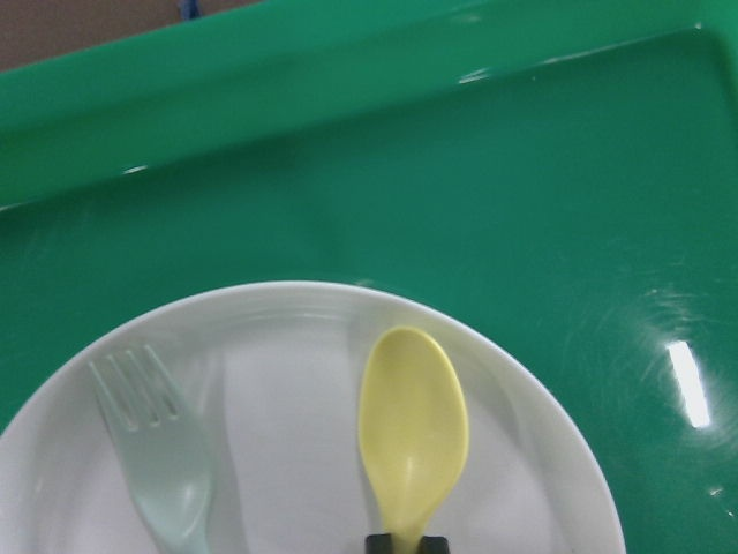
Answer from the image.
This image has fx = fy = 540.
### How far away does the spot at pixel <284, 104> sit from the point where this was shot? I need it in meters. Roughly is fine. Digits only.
0.15

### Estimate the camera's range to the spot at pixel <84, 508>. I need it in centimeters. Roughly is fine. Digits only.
16

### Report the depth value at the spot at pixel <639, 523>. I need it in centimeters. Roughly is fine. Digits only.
17

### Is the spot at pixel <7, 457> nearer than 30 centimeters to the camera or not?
Yes.

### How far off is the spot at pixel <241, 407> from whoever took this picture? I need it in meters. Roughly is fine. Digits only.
0.16

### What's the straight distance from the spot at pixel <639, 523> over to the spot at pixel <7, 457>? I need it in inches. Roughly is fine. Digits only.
7

